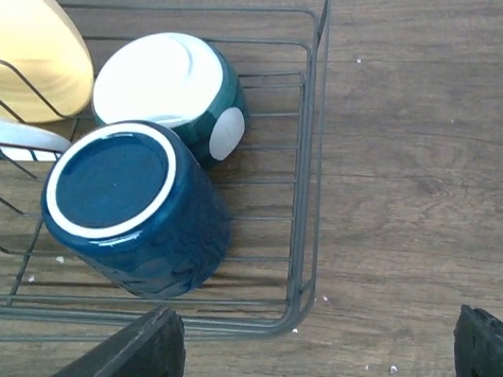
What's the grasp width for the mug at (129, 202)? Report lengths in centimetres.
7.9
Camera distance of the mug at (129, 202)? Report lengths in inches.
8.3
